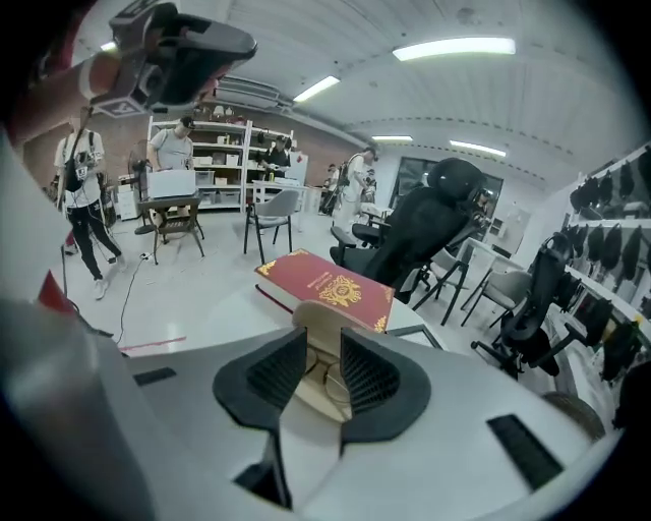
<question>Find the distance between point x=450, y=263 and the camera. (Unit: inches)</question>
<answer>It's roughly 39.6 in from the lens.</answer>
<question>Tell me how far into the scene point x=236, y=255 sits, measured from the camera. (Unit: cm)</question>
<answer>Close to 168.2 cm.</answer>
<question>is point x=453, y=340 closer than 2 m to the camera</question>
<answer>Yes.</answer>
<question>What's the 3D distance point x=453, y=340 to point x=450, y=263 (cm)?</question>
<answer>Just about 71.7 cm.</answer>
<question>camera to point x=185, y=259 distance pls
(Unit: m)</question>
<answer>It's about 1.387 m away.</answer>
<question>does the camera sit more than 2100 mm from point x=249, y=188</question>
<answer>Yes.</answer>
